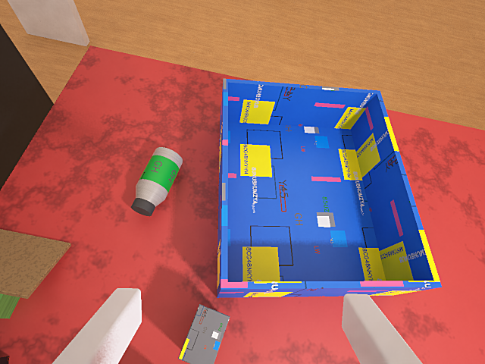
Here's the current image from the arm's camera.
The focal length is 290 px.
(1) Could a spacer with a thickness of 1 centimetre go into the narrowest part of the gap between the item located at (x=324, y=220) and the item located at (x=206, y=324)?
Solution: yes
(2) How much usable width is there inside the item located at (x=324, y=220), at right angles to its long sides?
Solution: 24 centimetres
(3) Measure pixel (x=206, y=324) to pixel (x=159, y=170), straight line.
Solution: 21 centimetres
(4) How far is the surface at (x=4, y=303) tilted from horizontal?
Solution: 90 degrees
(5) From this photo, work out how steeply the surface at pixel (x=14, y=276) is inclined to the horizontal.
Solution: 30 degrees
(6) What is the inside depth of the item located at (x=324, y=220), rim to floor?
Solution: 9 centimetres
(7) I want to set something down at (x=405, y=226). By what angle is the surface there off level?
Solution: 90 degrees
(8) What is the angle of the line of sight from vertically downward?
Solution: 28 degrees
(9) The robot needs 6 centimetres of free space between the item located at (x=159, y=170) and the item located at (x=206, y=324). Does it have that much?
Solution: yes
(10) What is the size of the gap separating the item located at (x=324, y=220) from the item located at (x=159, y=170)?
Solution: 6 centimetres
